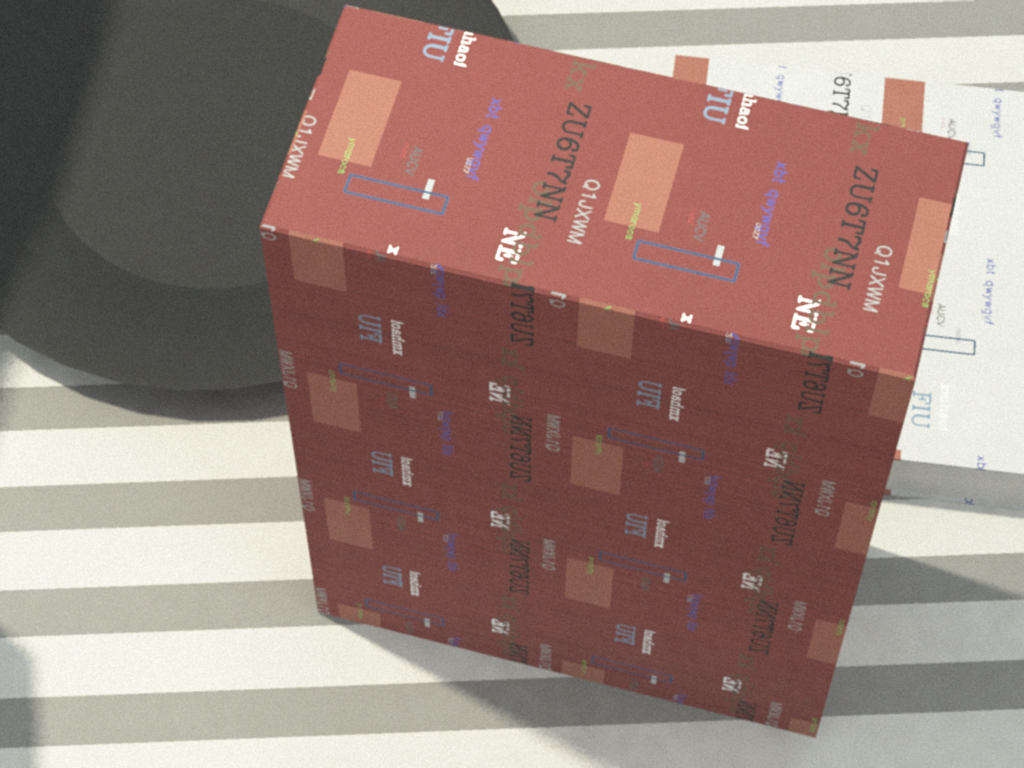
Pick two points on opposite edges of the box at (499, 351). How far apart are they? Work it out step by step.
Real size ≈ 14.9 cm
Opposite edges: (271, 300), (898, 441)
Size in the image = √((898 − 271)² + (441 − 300)²) = 643 px
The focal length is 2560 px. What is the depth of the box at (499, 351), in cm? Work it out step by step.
Distance = focal length × real size ÷ size in the image = 2560 × 14.9 ÷ 643 = 59.3 cm
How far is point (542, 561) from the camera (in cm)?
68.3
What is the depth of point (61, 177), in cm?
82.6
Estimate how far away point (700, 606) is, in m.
0.680
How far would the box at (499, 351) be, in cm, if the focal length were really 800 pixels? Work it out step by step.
Distance = focal length × real size ÷ size in the image = 800 × 14.9 ÷ 643 = 18.5 cm
